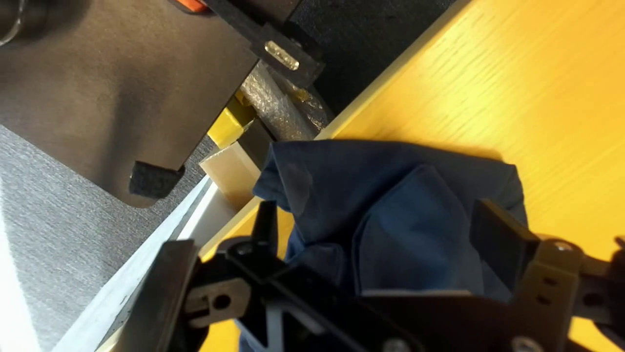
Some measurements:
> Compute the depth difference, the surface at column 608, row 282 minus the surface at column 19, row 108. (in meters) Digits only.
-0.125
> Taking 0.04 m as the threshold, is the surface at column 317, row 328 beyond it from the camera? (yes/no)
yes
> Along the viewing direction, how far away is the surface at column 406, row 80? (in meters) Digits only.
0.224
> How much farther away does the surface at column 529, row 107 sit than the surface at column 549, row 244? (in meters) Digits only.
0.110
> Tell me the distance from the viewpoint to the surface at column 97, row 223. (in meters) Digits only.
1.191
